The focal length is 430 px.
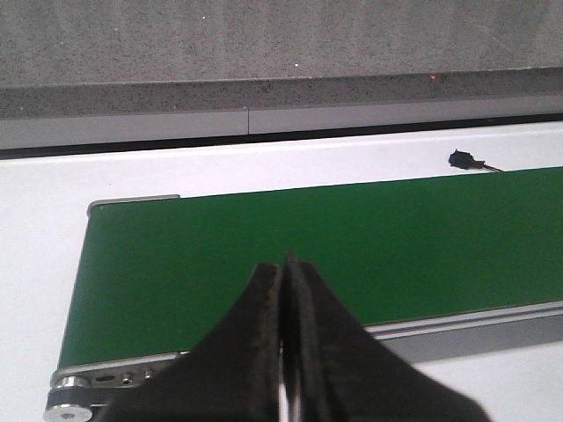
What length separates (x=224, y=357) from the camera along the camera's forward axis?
0.230 feet

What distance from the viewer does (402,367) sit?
69 mm

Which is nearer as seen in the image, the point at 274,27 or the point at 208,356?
the point at 208,356

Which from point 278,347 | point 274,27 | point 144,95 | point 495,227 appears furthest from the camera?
point 274,27

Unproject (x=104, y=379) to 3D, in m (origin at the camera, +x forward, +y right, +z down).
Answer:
(0.279, -0.114, 0.121)

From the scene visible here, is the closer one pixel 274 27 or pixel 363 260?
pixel 363 260

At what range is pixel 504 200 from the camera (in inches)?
16.16

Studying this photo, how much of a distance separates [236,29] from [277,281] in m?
0.573

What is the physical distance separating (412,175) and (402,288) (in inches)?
9.51

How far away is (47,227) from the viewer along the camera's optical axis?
453 mm

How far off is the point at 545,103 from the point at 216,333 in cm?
70.9

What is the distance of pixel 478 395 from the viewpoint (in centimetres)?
34.5

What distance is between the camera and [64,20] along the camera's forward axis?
23.99 inches

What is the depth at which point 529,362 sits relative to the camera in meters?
0.366

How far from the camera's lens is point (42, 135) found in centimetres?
52.6

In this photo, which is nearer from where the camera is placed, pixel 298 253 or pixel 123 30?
pixel 298 253

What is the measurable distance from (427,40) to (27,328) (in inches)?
23.22

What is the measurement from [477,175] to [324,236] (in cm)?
18.1

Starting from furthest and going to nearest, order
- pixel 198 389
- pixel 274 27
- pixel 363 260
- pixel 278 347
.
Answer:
1. pixel 274 27
2. pixel 363 260
3. pixel 278 347
4. pixel 198 389

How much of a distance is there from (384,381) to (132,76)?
50.7 cm

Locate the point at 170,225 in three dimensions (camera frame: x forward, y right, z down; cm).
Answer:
(37.2, -9.7, 2.9)

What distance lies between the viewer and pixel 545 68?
1.902 feet

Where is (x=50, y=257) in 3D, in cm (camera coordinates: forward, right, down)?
(42.5, -22.6, 6.4)
